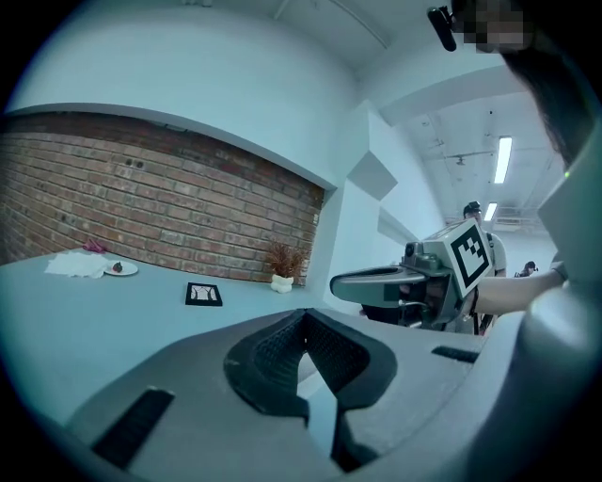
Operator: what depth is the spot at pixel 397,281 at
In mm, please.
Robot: The depth is 127 mm.
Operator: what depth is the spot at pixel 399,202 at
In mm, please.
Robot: The depth is 1345 mm.
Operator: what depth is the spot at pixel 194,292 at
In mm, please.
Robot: The depth is 399 mm.
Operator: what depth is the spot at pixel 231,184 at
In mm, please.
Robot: The depth is 659 mm.
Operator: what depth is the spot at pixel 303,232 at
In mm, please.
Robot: The depth is 905 mm.
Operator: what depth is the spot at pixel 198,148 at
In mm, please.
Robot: The depth is 545 mm.
